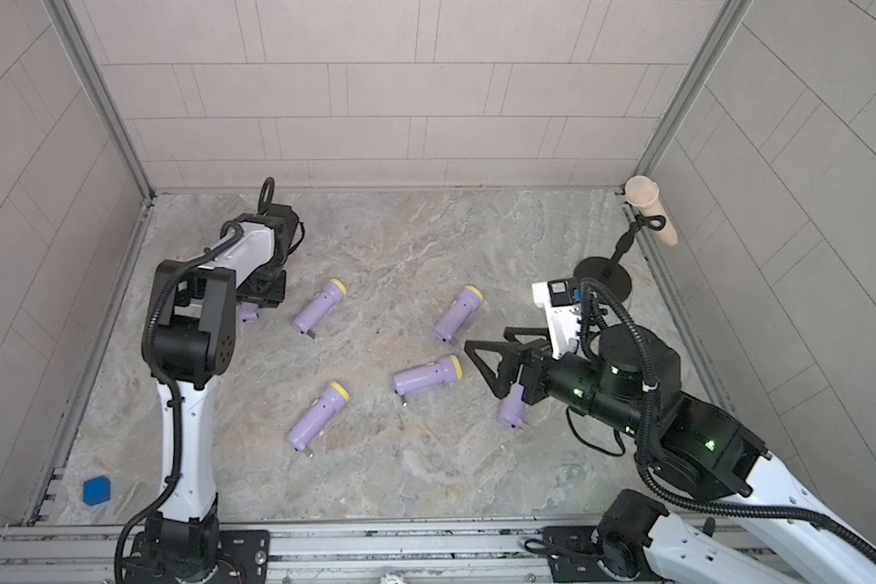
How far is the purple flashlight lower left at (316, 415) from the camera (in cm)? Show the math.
Physical size ≈ 12.4 cm
Edge pixels: (288, 443), (344, 387)
Apparent size = √((344 - 288)² + (443 - 387)²) = 79 px
Focal length ≈ 510 px
Depth = focal length · physical size / apparent size = 510 · 12.4 / 79 = 80.1 cm
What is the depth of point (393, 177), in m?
1.227
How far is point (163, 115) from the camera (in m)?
1.084
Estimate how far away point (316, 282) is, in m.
1.043
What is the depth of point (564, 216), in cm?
116.5
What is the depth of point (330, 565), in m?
0.731
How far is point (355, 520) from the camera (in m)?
0.775
